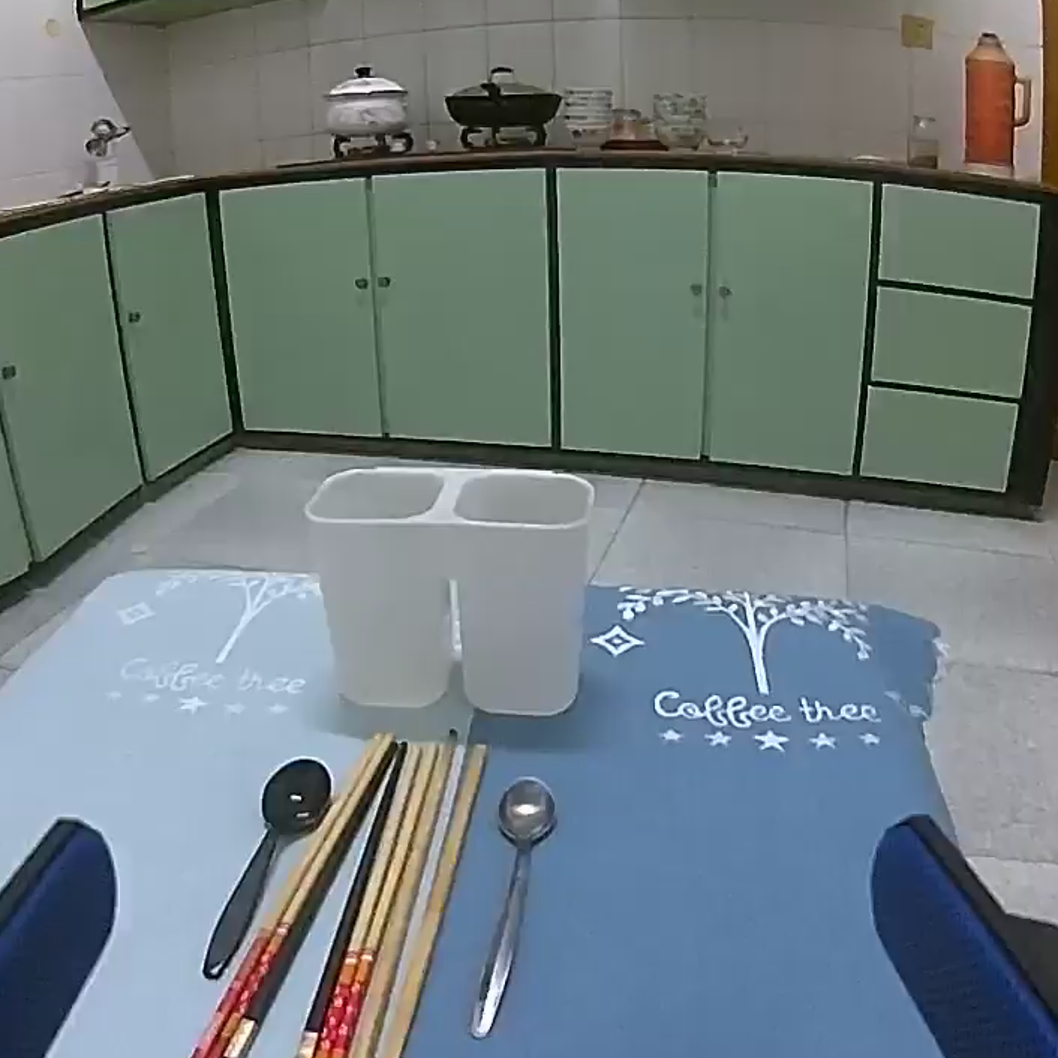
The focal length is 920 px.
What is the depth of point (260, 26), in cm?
246.4
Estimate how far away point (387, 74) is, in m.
2.430
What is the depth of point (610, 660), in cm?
56.6
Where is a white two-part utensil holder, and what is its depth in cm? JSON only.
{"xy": [396, 537], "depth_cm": 47.3}
